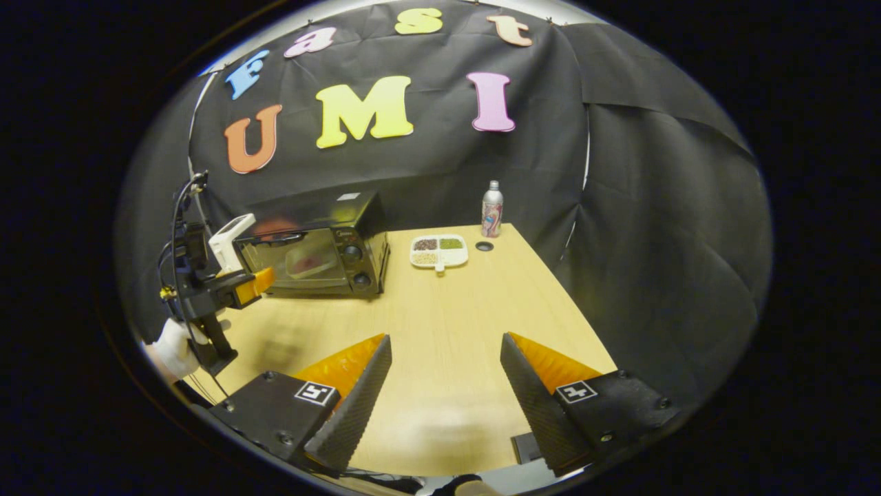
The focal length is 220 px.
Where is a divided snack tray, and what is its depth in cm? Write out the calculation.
Position in the image: (438, 250)
Endpoints: (410, 253), (467, 253)
Apparent span = 467 - 410 = 57 px
Physical span ~ 15.6 cm
Distance from the camera = focal length * physical span / apparent span = 220 * 15.6 / 57 = 60.2 cm
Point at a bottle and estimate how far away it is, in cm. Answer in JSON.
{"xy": [491, 221], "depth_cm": 65.7}
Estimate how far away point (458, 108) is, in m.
0.608
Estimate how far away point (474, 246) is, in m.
0.644
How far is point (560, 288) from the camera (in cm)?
46.8
